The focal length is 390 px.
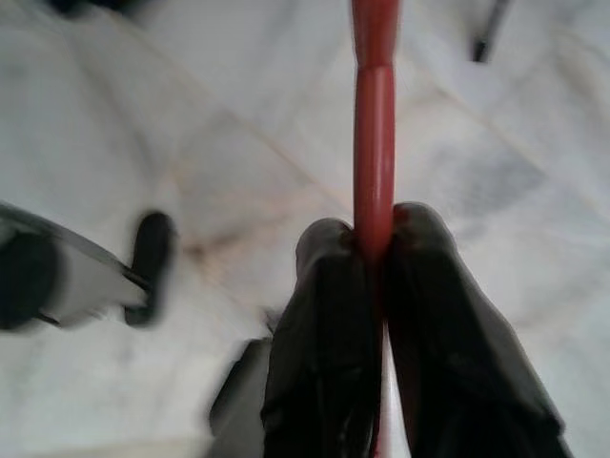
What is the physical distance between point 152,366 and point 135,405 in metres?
0.077

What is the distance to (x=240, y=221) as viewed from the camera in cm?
61.7

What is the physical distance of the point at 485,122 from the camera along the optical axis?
0.609 m

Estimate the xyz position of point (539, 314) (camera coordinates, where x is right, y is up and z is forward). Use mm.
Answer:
(378, -151, 610)

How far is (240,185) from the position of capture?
617 millimetres

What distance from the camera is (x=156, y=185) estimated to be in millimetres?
620

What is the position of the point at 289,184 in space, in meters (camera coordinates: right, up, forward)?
(-0.029, 0.060, 0.615)

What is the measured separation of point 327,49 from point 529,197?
1.333ft

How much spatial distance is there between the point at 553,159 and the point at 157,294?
0.661 metres

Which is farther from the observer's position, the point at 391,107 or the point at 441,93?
the point at 441,93

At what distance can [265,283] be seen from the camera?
0.616 meters

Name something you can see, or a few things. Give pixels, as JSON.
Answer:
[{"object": "red hanger", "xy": [373, 114]}]

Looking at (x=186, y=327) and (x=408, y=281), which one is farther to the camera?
(x=186, y=327)

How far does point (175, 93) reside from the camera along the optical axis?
61.9 centimetres

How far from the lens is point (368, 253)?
0.263 feet

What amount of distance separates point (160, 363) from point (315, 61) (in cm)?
55.2

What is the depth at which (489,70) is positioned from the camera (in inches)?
23.81
